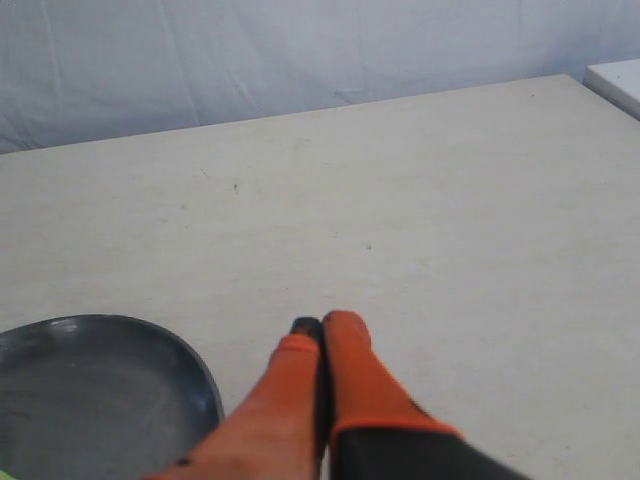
Relative to the camera, the plate near [149, 390] sits at a depth of 332 millimeters.
The spot at pixel [493, 418] appears at a camera distance of 290 millimeters.
From the viewpoint of this photo, the spot at pixel [362, 173] is 526 millimeters away.
When the spot at pixel [625, 70] and the spot at pixel [419, 176] are compared by camera distance, the farther is the spot at pixel [625, 70].
